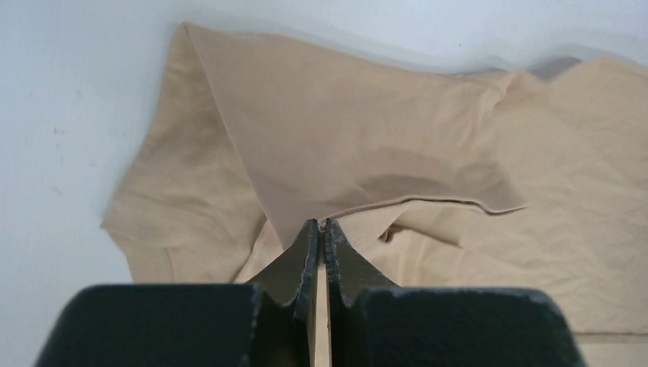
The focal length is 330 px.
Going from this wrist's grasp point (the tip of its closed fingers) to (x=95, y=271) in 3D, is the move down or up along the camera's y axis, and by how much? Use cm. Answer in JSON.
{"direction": "down", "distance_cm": 4.3}

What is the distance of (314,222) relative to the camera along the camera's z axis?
139 millimetres

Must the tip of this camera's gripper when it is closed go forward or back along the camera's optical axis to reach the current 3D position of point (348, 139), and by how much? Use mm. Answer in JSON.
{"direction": "forward", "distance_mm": 101}

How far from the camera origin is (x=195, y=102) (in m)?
0.228

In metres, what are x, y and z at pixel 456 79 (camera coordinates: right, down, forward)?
(0.102, -0.082, 0.251)

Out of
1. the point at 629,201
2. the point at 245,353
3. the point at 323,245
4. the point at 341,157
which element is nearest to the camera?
the point at 245,353

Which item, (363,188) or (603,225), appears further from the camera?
(603,225)

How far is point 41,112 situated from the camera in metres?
0.220

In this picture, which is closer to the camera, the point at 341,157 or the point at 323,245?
the point at 323,245

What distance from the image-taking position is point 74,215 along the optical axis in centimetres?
23.0

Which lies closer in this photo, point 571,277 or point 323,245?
point 323,245

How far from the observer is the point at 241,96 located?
0.752ft

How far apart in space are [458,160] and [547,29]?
130 millimetres

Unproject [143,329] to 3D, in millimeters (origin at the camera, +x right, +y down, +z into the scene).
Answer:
(-17, 13, 31)

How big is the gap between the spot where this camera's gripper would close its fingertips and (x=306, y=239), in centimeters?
3.5

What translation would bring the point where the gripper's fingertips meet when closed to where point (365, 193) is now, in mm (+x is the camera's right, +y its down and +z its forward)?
(34, -13, 108)

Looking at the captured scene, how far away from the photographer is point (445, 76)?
25.1 cm

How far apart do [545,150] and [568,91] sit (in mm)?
51

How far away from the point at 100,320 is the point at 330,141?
0.732 ft

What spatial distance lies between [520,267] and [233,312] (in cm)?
33.7

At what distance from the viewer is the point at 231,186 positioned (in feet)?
0.800

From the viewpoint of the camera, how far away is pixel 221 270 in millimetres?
253

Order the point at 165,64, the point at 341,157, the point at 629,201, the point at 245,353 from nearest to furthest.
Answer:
the point at 245,353 < the point at 165,64 < the point at 341,157 < the point at 629,201

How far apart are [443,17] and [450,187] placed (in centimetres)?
13.2

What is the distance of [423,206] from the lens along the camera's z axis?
26.3 centimetres

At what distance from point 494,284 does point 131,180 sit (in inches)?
12.31

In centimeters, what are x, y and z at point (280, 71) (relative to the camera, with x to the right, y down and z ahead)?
(-2.9, -8.0, 23.1)
